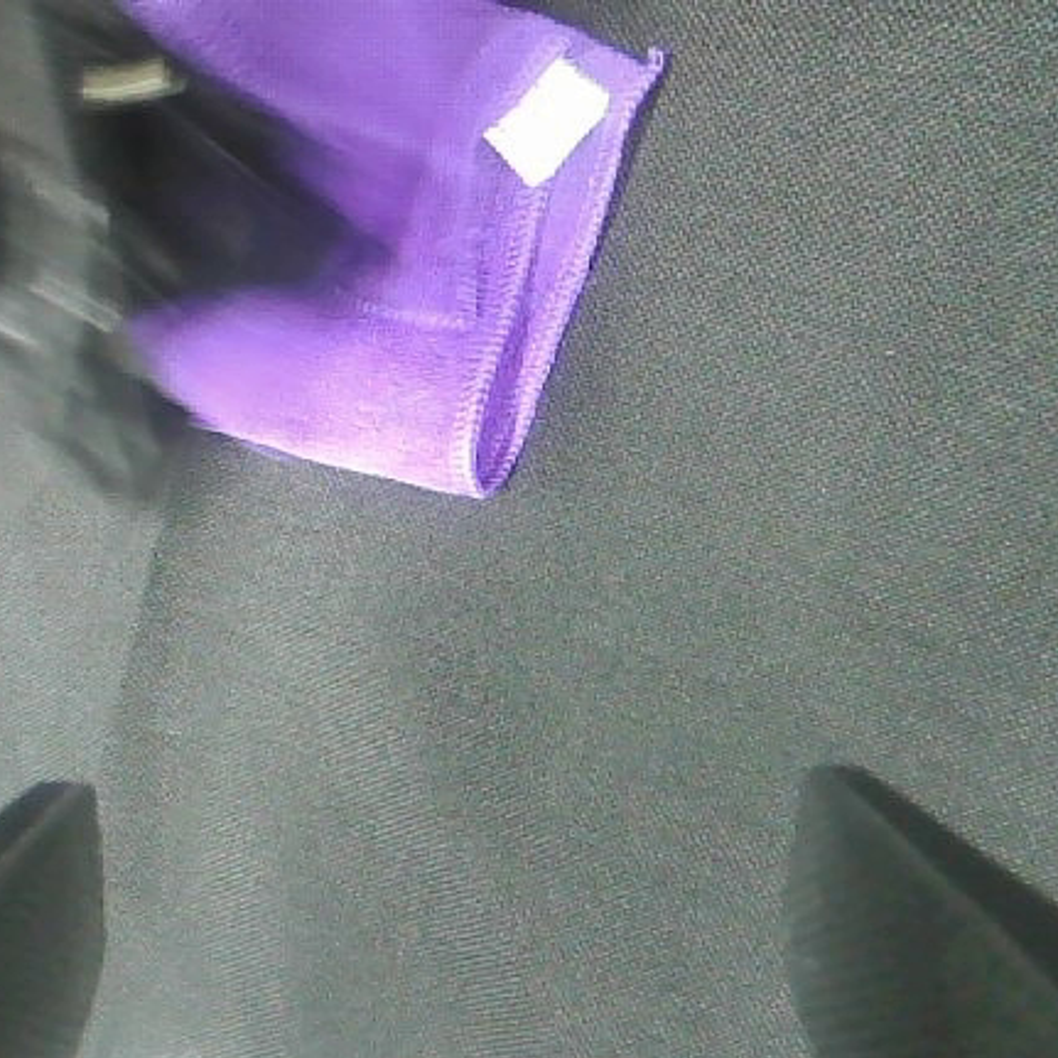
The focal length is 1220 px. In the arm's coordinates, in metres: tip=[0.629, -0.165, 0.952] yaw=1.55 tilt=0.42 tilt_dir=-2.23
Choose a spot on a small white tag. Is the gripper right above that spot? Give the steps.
Small white tag: pixel (565, 104)
Going straight down, the gripper lands at: (689, 582)
Offset right in the picture ≈ -0.032 m
Offset up in the picture ≈ 0.117 m
Picture right, in the arm's axes = (cos(yaw), sin(yaw)) = (cos(1.55), sin(1.55)) = (0.021, 1.000)
Picture up, in the arm's axes = (-sin(yaw), cos(yaw)) = (-1.000, 0.021)
Move = offset right × picture right + offset up × picture up = -0.032 × (0.021, 1.000) + 0.117 × (-1.000, 0.021) = (-0.118, -0.030) m
Goal = tip + move = (0.629, -0.165) + (-0.118, -0.030) = (0.511, -0.195) m
Distance to move = √((-0.118)² + (-0.030)²) = 0.122 m
Lined up (within 0.02 m)? 0.122 ≥ 0.02, so no
